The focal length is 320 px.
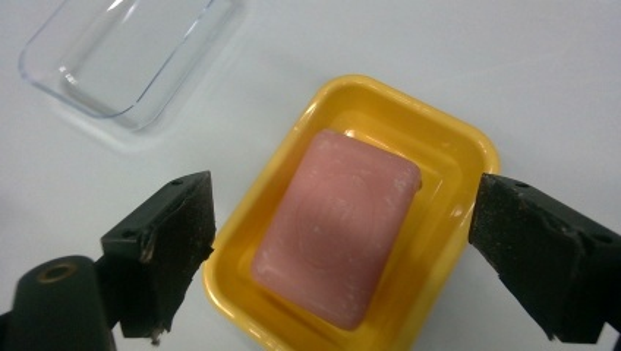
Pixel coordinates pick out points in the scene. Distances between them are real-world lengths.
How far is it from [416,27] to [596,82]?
0.356 ft

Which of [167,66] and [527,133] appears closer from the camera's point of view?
[527,133]

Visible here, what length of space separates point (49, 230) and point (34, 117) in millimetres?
85

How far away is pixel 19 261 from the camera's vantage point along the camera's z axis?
0.19 m

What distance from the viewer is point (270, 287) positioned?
0.442 ft

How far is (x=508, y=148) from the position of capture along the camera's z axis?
178 millimetres

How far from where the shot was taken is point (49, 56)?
0.764 ft

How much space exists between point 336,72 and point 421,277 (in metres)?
0.13

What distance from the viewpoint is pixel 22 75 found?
22.9 cm

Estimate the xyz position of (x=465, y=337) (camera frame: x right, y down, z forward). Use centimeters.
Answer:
(7.6, 7.9, 15.4)

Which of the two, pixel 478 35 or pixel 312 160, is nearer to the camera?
pixel 312 160

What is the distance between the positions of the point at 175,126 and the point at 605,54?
26.6cm

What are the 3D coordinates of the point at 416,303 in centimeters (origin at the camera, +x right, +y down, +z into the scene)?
(4.3, 5.2, 12.9)

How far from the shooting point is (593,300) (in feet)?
0.21

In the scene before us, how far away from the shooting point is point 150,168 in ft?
0.65

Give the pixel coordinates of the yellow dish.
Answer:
[445, 138]

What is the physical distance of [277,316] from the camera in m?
0.15

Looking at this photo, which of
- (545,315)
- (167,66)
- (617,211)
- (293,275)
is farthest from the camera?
(167,66)
